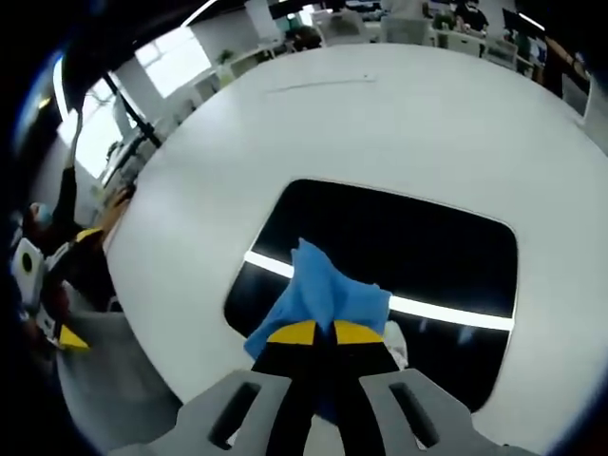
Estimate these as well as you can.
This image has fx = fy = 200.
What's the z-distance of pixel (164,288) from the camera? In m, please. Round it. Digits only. 0.20
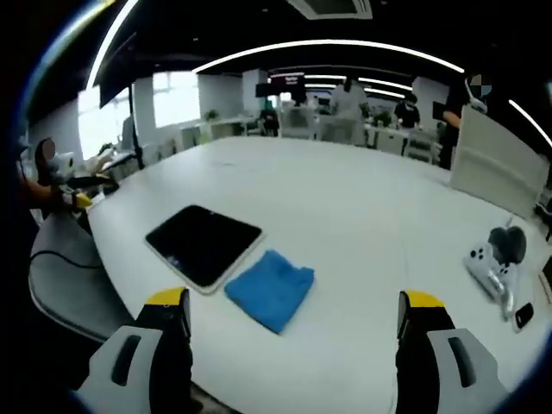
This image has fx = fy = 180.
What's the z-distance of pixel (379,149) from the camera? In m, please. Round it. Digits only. 2.52
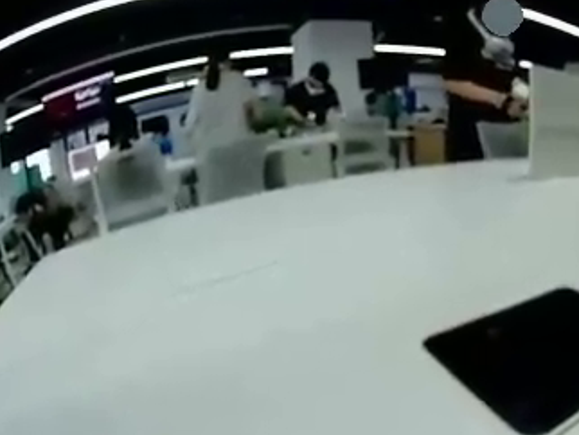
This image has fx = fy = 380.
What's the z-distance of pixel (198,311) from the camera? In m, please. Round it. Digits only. 0.49
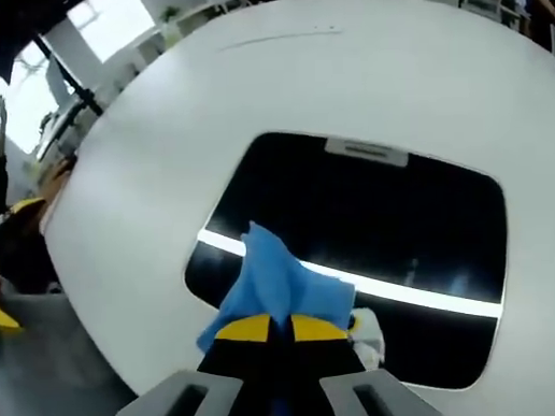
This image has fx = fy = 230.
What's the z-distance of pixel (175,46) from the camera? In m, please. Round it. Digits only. 0.69
